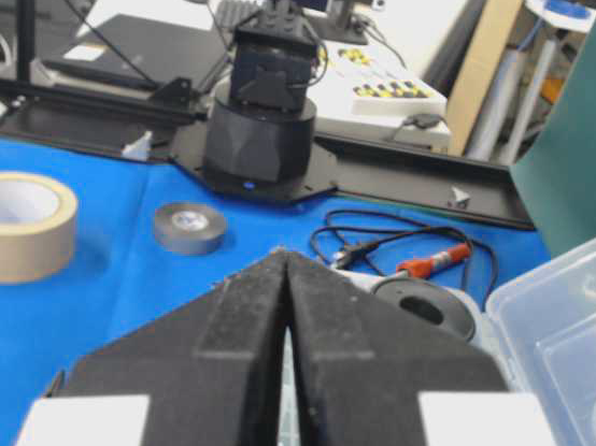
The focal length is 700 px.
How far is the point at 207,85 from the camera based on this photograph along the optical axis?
1061 millimetres

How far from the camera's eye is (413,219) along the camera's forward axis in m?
0.785

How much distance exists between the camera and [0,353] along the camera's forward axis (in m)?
0.501

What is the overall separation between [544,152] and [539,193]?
0.163 ft

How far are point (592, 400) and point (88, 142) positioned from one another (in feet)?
2.020

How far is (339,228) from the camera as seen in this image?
0.736m

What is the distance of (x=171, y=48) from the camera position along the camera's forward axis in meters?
1.215

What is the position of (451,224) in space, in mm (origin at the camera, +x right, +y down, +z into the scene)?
(174, 1, 797)

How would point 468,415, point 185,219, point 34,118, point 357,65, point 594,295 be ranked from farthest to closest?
point 357,65 > point 34,118 > point 185,219 > point 594,295 > point 468,415

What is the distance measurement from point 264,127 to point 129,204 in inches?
6.38

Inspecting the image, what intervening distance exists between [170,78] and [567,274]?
74.9 centimetres

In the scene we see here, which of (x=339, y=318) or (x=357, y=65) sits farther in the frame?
(x=357, y=65)

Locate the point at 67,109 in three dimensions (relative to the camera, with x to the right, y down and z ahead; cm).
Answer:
(-29.4, -14.5, 89.1)

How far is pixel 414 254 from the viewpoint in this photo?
0.727 m

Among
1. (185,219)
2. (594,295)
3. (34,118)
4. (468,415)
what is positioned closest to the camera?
(468,415)

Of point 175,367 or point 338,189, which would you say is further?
point 338,189

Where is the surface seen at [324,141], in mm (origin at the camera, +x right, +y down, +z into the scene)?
(35, -107, 922)

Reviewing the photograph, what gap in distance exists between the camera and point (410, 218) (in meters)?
0.789

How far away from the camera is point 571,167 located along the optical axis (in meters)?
0.733

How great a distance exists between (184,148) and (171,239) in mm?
195

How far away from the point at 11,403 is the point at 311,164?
1.540ft

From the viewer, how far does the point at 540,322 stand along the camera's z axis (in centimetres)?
46.1
